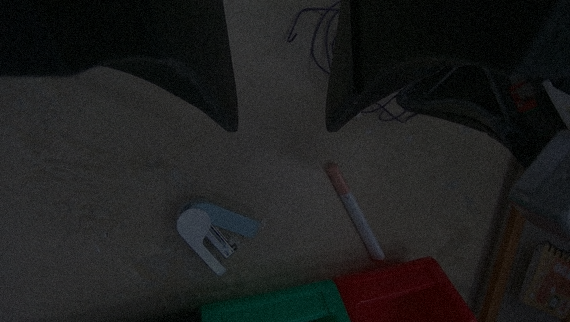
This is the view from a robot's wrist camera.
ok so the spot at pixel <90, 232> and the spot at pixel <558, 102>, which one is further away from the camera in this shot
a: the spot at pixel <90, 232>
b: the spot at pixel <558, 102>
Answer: a
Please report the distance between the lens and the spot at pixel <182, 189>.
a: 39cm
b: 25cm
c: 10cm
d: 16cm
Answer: b
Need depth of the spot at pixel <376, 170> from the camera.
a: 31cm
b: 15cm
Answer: a
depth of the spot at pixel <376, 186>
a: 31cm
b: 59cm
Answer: a
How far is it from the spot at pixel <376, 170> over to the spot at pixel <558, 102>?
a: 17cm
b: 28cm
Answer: a
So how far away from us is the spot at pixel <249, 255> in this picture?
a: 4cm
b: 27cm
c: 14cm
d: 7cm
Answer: b
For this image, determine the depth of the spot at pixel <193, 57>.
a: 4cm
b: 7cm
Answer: b
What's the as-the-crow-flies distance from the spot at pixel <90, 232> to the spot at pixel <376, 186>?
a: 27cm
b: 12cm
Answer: a
